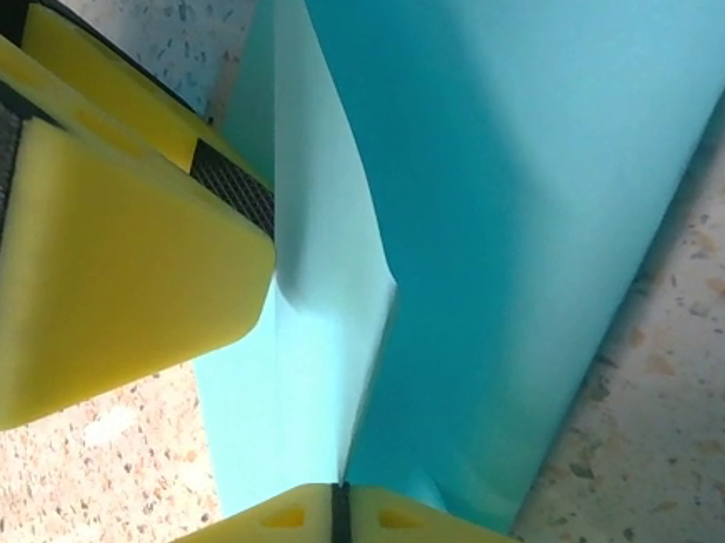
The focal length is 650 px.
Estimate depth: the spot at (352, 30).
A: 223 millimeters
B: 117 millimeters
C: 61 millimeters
B
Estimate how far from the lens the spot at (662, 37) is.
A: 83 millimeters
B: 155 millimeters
A
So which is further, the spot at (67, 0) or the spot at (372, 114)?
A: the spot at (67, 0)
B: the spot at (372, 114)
A
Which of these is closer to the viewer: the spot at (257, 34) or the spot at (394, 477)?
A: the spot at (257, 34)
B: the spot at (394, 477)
B
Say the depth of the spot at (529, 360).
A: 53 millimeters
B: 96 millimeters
B
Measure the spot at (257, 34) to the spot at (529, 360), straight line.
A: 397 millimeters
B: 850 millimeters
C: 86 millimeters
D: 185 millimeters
C
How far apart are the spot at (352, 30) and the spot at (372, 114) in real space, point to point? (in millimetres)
16 millimeters
